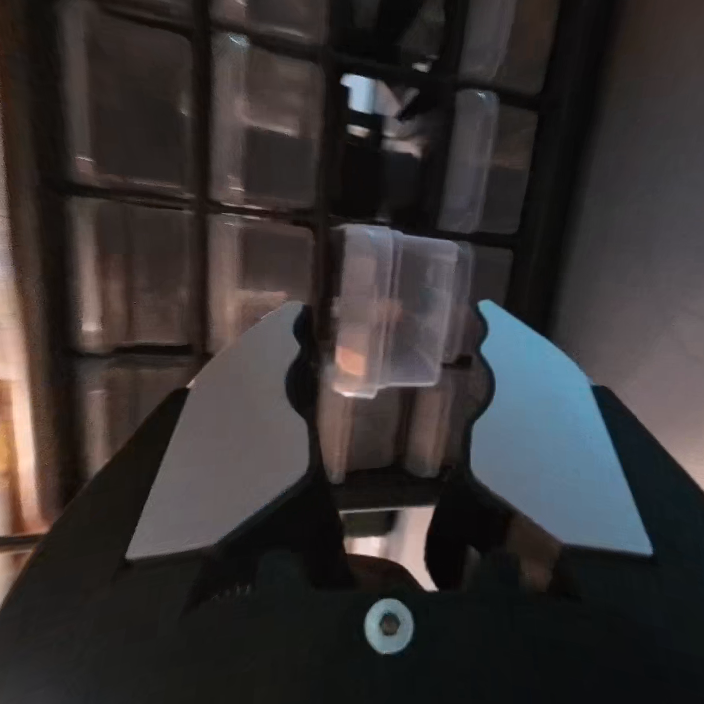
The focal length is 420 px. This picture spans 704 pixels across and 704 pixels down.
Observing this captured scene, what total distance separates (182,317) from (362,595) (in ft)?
0.481

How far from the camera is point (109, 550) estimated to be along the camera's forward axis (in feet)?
0.218

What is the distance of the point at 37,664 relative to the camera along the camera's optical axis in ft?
0.182

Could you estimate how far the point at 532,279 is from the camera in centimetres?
18.1

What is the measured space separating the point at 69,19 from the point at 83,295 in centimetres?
8.7

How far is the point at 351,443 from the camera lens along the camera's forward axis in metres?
0.198

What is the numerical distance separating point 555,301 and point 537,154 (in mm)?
66

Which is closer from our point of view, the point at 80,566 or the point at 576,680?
the point at 576,680

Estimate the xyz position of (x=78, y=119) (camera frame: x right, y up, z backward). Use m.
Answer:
(-0.088, 0.076, -0.145)

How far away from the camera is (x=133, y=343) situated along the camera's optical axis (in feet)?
0.568

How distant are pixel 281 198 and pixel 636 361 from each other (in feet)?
0.482

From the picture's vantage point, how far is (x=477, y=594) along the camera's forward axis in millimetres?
52

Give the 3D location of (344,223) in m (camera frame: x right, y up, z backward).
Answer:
(-0.001, 0.054, -0.174)

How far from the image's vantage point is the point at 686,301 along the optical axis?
0.405 feet

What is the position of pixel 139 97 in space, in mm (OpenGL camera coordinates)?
(-72, 88, -150)

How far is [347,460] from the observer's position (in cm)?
20.1

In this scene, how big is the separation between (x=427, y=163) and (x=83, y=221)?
13.0 centimetres

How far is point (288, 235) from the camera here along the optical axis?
17.1 centimetres

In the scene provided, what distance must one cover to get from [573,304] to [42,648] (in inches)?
7.49
